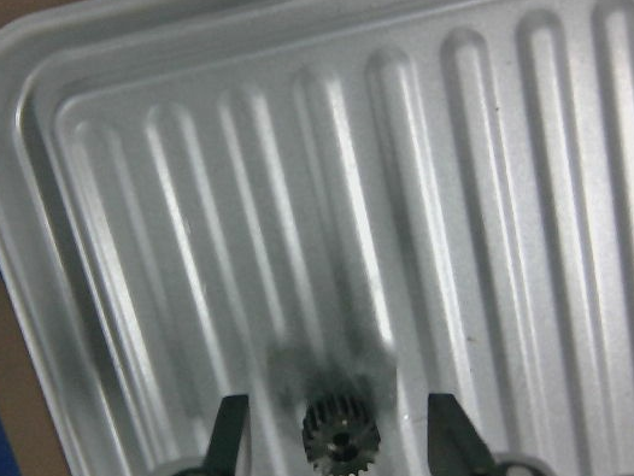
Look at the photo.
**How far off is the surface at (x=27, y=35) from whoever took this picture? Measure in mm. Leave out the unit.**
134

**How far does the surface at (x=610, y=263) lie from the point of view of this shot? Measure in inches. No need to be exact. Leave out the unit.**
6

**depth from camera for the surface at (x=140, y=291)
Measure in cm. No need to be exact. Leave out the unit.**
16

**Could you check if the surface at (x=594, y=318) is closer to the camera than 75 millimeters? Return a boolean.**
false

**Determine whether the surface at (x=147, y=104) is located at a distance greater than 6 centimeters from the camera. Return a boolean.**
true

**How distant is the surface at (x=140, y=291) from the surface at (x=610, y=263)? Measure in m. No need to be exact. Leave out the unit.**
0.13

